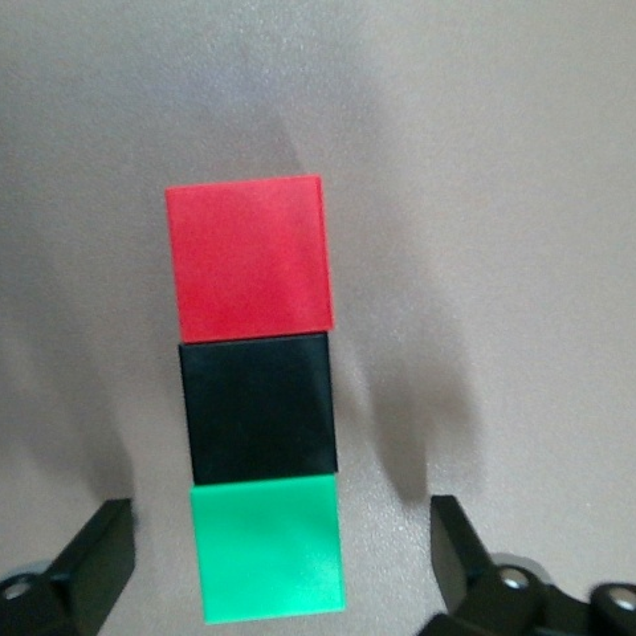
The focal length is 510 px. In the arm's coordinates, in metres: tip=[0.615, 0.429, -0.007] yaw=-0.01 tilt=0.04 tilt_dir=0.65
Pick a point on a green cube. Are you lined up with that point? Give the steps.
Green cube: at (270, 546)
Going straight down, the gripper lands at: (282, 506)
Offset right in the image ≈ -0.001 m
Offset up in the image ≈ 0.010 m (measured in the arm's xy plane; from this camera angle, the point appears below the landing spot)
Image right, in the arm's axes = (cos(yaw), sin(yaw)) = (cos(-0.01), sin(-0.01)) = (1.000, -0.010)
Image up, in the arm's axes = (-sin(yaw), cos(yaw)) = (0.010, 1.000)
Move = offset right × image right + offset up × image up = -0.001 × (1.000, -0.010) + 0.010 × (0.010, 1.000) = (-0.001, 0.010) m
New position = tip + move = (0.615, 0.429) + (-0.001, 0.010) = (0.614, 0.439) m
Distance to move = √((-0.001)² + 0.010²) = 0.010 m
Lined up (within 0.02 m)? 0.010 < 0.02, so yes
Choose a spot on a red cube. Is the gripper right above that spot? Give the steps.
Red cube: at (249, 259)
Going straight down, the gripper lands at: (282, 506)
Offset right in the image ≈ -0.004 m
Offset up in the image ≈ 0.077 m
Image right, in the arm's axes = (cos(yaw), sin(yaw)) = (cos(-0.01), sin(-0.01)) = (1.000, -0.010)
Image up, in the arm's axes = (-sin(yaw), cos(yaw)) = (0.010, 1.000)
Move = offset right × image right + offset up × image up = -0.004 × (1.000, -0.010) + 0.077 × (0.010, 1.000) = (-0.003, 0.077) m
New position = tip + move = (0.615, 0.429) + (-0.003, 0.077) = (0.612, 0.506) m
Distance to move = √((-0.003)² + 0.077²) = 0.077 m
Lined up (within 0.02 m)? 0.077 ≥ 0.02, so no
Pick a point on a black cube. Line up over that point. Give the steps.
Black cube: at (257, 410)
Going straight down, the gripper lands at: (282, 506)
Offset right in the image ≈ -0.003 m
Offset up in the image ≈ 0.044 m
Image right, in the arm's axes = (cos(yaw), sin(yaw)) = (cos(-0.01), sin(-0.01)) = (1.000, -0.010)
Image up, in the arm's axes = (-sin(yaw), cos(yaw)) = (0.010, 1.000)
Move = offset right × image right + offset up × image up = -0.003 × (1.000, -0.010) + 0.044 × (0.010, 1.000) = (-0.003, 0.044) m
New position = tip + move = (0.615, 0.429) + (-0.003, 0.044) = (0.612, 0.473) m
Distance to move = √((-0.003)² + 0.044²) = 0.044 m
Lined up before moving (within 0.02 m)? 0.044 ≥ 0.02, so no
